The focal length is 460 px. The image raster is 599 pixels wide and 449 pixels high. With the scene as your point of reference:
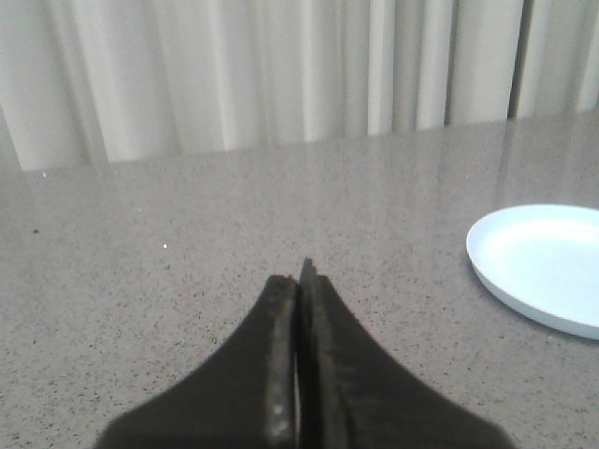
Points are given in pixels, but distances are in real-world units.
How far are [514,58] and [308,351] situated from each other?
0.788m

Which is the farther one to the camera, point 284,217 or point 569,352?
point 284,217

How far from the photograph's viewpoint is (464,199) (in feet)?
1.769

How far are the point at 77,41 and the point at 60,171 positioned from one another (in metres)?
0.195

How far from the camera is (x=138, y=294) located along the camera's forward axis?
41.4cm

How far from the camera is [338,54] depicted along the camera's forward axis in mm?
720

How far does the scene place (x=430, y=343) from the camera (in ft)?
1.108

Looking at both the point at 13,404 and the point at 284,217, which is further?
the point at 284,217

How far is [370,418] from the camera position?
6.2cm

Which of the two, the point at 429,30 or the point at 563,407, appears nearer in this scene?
the point at 563,407

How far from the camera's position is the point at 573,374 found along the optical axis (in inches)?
12.04

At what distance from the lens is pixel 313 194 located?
0.580m

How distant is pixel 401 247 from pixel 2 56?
0.593m

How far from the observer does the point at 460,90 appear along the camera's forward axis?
786mm

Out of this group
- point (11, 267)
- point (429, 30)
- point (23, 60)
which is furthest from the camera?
point (429, 30)

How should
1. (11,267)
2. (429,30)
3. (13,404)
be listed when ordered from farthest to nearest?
(429,30), (11,267), (13,404)

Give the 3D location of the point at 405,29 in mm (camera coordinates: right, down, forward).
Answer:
(164, -272, 719)

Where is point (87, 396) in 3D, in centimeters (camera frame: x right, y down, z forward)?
(-14.4, 13.1, 31.4)

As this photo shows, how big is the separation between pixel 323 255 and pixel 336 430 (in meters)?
0.383

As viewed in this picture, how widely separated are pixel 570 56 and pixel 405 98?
28.8 cm

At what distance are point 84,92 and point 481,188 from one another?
22.66 inches

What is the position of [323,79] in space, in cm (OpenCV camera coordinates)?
(3.6, -19.4, 72.1)

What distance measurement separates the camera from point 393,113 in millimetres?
773
